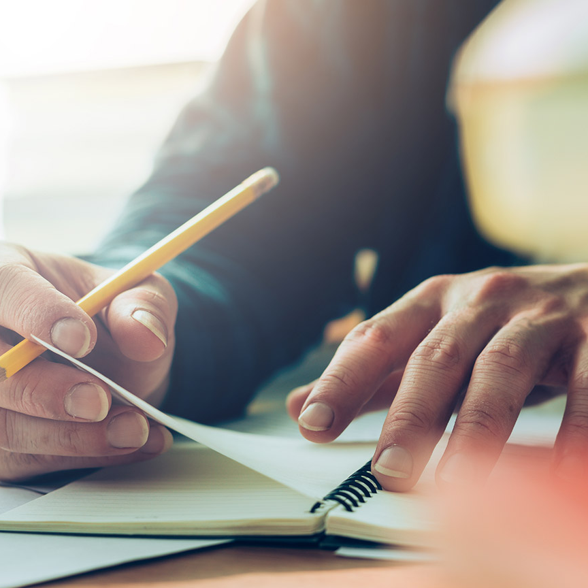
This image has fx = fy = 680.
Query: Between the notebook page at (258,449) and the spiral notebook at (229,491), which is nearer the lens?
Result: spiral notebook
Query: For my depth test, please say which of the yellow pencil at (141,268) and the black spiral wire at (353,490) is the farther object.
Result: yellow pencil
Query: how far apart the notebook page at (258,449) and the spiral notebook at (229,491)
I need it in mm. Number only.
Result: 41
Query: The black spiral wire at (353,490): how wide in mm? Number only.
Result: 11
